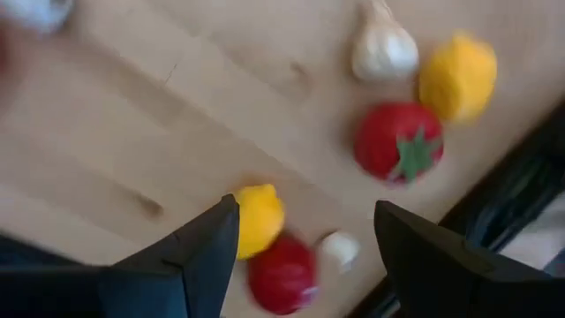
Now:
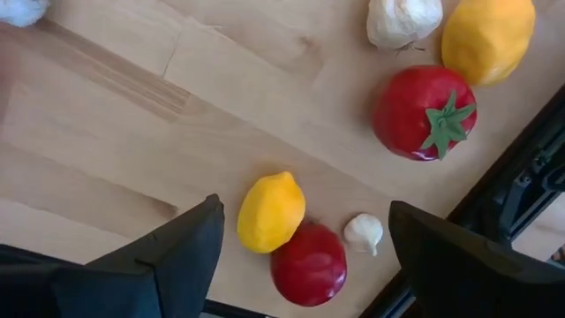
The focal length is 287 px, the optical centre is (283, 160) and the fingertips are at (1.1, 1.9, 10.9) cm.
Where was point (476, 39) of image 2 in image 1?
[447, 81]
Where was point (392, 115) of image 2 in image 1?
[370, 141]
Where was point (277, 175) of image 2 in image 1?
[260, 186]
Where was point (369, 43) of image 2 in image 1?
[354, 77]
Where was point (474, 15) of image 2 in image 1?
[445, 61]
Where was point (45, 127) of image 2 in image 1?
[52, 121]
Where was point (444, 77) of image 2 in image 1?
[416, 112]
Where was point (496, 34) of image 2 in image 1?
[462, 77]
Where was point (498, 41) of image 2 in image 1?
[464, 84]
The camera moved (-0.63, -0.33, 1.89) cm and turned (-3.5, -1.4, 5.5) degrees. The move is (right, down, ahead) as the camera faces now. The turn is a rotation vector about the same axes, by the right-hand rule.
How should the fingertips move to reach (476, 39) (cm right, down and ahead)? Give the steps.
In image 1: (447, 81)
Lens distortion: small
Without the rotation = (447, 81) rotated by (3.5, 1.4, -5.5) degrees = (450, 44)
Disparity in x = 450 − 476 = -26 px
Pixels from centre = 450 − 283 = 167 px
Depth = (focal length × move right − pixels from centre × move ahead) ÷ disparity = (287 × (-0.63) − 167 × 1.89) ÷ (-26) = (-180.81 − 315.63) ÷ (-26) = -496.44 ÷ (-26) = 19.1 cm
Right of the camera ≈ 13.0 cm
Down from the camera ≈ -8.2 cm
From the fingertips = (right, down, depth) − fingertips = (13.0, -8.2, 19.1) − (1.1, 1.9, 10.9) = (11.9, -10.1, 8.2) cm
Is that point where the fingertips would close? no
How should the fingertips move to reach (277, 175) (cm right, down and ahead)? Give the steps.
In image 1: (260, 186)
Lens distortion: small
Without the rotation = (260, 186) rotated by (3.5, 1.4, -5.5) degrees = (269, 170)
Disparity in x = 269 − 277 = -8 px, too small to triangulate
Depth ≈ 22.8 cm
Right of the camera = (x − centre x) × depth ÷ focal length = (277 − 283) × 22.8 ÷ 287 = -0.5 cm
Down from the camera = (y − centre y) × depth ÷ focal length = (175 − 160) × 22.8 ÷ 287 = 1.2 cm
From the fingertips = (right, down, depth) − fingertips = (-0.5, 1.2, 22.8) − (1.1, 1.9, 10.9) = (-1.6, -0.7, 11.9) cm
Is that point where the fingertips would close? no
